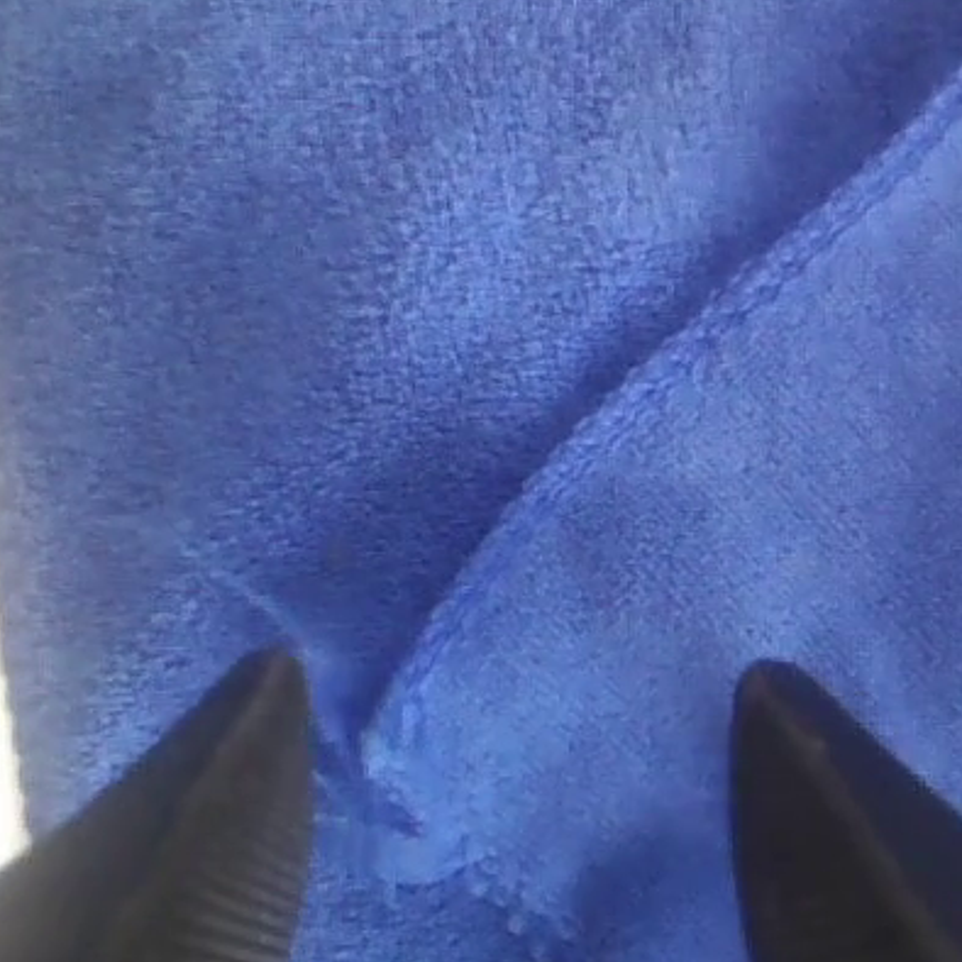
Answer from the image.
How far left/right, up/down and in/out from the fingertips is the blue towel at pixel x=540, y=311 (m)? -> right by 0.004; up by 0.034; forward by 0.042
